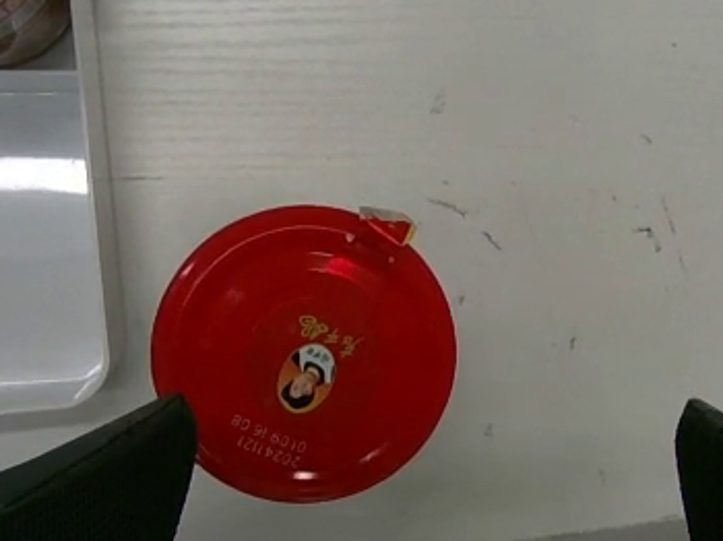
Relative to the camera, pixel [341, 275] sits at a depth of 17.6 centimeters.
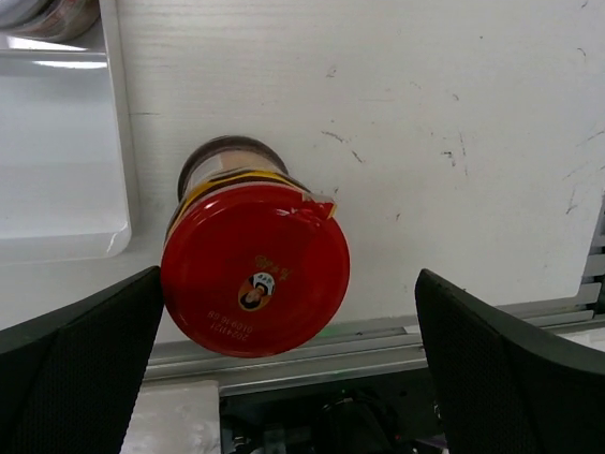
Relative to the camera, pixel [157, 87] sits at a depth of 23.9 centimeters.
